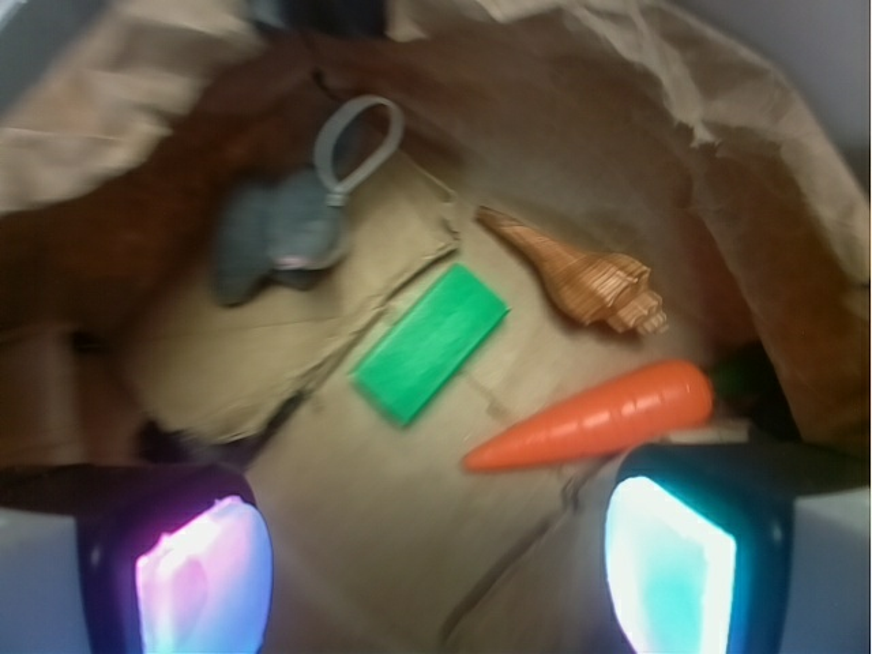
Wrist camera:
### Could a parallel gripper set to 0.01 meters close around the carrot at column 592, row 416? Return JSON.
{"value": false}

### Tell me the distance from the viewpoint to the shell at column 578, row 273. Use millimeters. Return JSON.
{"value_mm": 167}

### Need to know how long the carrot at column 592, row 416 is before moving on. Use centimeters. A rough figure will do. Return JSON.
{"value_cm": 10}

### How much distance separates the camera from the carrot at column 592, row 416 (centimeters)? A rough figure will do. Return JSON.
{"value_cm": 16}

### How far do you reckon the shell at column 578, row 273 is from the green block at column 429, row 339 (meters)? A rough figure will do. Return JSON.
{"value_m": 0.06}

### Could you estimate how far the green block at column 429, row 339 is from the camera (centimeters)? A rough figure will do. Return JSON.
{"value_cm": 17}

